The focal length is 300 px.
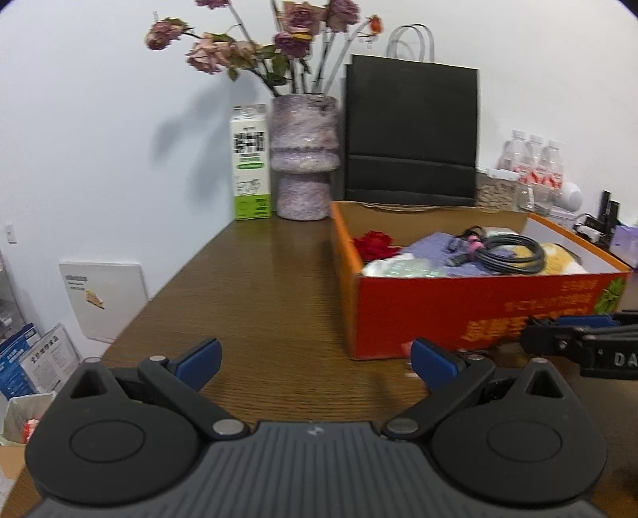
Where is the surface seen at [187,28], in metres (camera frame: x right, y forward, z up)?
(-0.234, 0.371, 0.431)

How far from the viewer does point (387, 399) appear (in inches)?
6.99

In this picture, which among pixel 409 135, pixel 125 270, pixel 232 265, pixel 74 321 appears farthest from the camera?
pixel 74 321

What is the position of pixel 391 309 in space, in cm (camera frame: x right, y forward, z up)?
(4.9, 18.8, -2.8)

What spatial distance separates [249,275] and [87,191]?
729mm

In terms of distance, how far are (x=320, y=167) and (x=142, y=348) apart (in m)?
0.417

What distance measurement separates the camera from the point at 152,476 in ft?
0.125

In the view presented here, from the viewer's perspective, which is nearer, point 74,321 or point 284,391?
point 284,391

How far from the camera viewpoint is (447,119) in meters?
0.465

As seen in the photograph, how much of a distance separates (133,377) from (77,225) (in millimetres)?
974

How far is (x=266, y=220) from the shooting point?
569 mm

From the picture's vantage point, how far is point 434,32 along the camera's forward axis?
0.474 meters

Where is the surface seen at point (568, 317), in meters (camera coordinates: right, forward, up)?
(0.193, 0.164, -0.039)

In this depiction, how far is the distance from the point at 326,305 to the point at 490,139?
59.0cm

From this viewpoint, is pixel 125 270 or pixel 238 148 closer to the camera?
pixel 238 148

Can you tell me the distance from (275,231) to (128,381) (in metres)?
0.436

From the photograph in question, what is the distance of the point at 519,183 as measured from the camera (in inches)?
20.02

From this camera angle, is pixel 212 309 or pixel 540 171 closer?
pixel 212 309

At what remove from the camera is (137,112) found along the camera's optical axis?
58.9 cm

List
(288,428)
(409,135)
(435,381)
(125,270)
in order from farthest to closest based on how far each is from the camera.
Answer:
(125,270) → (409,135) → (435,381) → (288,428)

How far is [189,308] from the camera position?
0.281 metres

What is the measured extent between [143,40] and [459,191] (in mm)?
852

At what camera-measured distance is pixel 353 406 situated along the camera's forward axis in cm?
17.5
